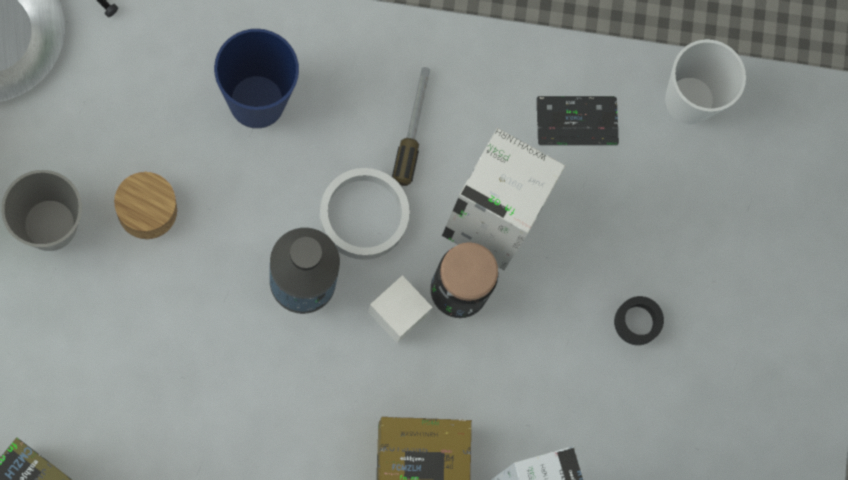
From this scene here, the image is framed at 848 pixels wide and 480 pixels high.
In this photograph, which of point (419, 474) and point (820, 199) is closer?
point (419, 474)

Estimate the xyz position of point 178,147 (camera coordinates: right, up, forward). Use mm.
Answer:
(-253, 95, 1963)

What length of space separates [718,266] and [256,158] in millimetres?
494

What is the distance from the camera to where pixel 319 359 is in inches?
75.96

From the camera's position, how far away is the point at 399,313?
190.1 centimetres

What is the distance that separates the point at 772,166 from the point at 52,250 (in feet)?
2.48

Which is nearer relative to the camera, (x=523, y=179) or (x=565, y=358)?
(x=523, y=179)

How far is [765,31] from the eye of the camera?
2.79 meters

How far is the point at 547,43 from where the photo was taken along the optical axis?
2.02m

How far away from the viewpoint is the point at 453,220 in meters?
1.89

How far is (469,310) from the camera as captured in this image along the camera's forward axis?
1902 millimetres

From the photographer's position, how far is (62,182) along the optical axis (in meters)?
1.88

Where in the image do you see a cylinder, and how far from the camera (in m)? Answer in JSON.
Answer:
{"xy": [145, 205], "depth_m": 1.907}

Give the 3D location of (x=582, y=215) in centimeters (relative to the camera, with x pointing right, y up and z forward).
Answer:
(16.5, 2.6, 198.4)

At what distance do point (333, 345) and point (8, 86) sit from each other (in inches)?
16.78

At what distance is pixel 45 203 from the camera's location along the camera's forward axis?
1.94 m

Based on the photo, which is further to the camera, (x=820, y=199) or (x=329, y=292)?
(x=820, y=199)

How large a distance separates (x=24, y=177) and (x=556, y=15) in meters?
1.10

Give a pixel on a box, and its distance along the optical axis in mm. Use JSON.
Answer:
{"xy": [503, 197], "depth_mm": 1790}
